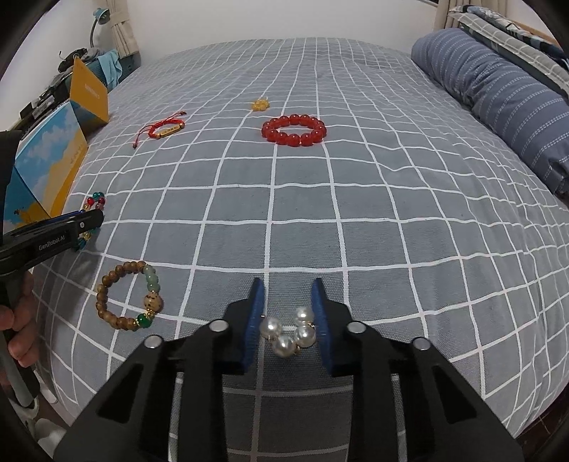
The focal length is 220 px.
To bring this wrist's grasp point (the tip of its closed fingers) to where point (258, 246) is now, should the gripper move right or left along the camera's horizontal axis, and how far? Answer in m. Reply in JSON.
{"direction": "left", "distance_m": 0.021}

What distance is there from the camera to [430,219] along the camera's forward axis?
154mm

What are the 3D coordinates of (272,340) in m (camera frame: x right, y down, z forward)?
(-0.009, 0.055, 0.101)

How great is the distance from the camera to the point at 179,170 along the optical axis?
0.190 m

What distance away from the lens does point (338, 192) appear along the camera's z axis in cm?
16.9

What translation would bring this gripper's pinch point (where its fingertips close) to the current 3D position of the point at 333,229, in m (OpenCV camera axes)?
(0.029, -0.038, 0.019)

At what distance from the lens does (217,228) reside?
0.151 m

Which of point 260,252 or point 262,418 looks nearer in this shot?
point 262,418

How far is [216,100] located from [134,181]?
0.240 metres

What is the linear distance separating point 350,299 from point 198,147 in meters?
0.210

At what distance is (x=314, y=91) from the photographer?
0.357 metres

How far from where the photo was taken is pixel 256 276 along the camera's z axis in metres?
0.128

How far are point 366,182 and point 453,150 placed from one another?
0.174 m

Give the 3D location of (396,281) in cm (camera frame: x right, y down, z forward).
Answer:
(6.9, 3.2, 12.6)

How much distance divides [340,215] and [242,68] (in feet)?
2.138

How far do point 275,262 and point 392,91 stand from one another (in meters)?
0.519

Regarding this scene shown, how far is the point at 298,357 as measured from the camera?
98 millimetres

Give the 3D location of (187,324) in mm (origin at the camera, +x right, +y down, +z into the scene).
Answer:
(-58, 53, 107)

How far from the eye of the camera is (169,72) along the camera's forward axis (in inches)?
25.30

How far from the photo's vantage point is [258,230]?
0.490 ft

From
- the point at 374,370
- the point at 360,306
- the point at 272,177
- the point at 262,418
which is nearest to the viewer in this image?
the point at 374,370

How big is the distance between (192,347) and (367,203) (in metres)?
0.151

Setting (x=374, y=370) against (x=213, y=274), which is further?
(x=213, y=274)

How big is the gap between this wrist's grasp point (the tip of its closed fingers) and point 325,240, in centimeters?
4.0

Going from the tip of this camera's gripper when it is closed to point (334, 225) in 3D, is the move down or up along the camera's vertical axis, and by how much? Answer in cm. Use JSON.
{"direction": "up", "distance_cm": 4.1}

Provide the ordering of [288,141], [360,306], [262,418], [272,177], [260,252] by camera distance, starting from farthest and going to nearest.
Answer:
[288,141] → [272,177] → [260,252] → [360,306] → [262,418]

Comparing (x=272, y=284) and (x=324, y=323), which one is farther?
(x=272, y=284)
